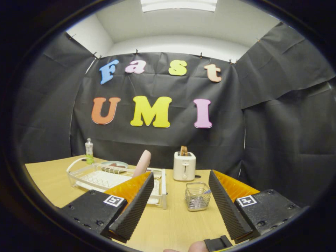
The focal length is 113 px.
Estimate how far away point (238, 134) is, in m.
0.958
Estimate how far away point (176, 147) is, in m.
0.914
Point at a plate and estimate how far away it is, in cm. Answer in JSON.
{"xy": [114, 164], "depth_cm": 65.2}
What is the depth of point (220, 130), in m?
0.985
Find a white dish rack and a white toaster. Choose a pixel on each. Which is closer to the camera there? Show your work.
White dish rack: pixel (96, 176), depth ≈ 38.4 cm
White toaster: pixel (184, 166), depth ≈ 55.7 cm
Compare the depths: 38.4 < 55.7
Answer: white dish rack
